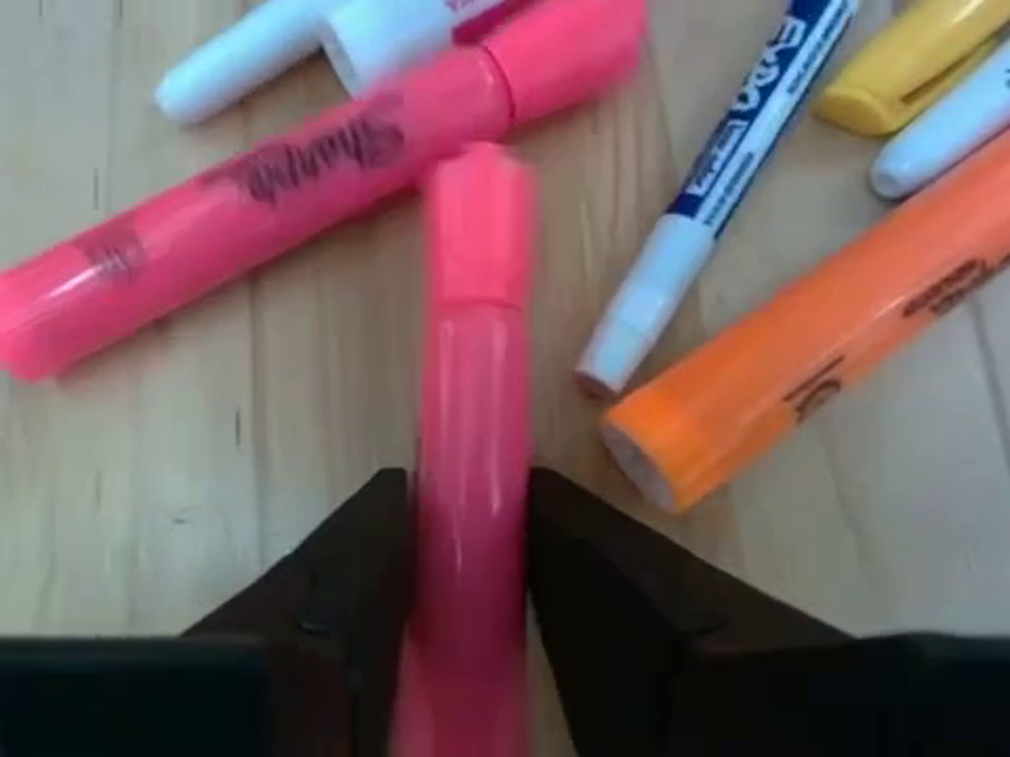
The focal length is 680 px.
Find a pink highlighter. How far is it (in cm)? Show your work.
Position in the image: (461, 661)
Edge pixels: (422, 450), (531, 452)
Size in the image = √((531 - 422)² + (452 - 450)²) = 109 px
True size ≈ 1.6 cm
Depth = focal length · true size / size in the image = 680 · 1.6 / 109 = 10.0 cm
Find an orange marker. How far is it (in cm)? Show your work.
Position in the image: (705, 419)
Edge pixels: (833, 257), (897, 346)
Size in the image = √((897 - 833)² + (346 - 257)²) = 110 px
True size ≈ 1.6 cm
Depth = focal length · true size / size in the image = 680 · 1.6 / 110 = 9.9 cm
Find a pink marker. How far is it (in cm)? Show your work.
Position in the image: (59, 305)
Edge pixels: (292, 134), (336, 221)
Size in the image = √((336 - 292)² + (221 - 134)²) = 97 px
True size ≈ 1.5 cm
Depth = focal length · true size / size in the image = 680 · 1.5 / 97 = 10.5 cm
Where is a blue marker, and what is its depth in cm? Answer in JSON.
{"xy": [733, 154], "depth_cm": 11.3}
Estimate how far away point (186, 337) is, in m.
0.120
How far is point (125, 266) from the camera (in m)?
0.109
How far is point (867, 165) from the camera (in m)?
0.116
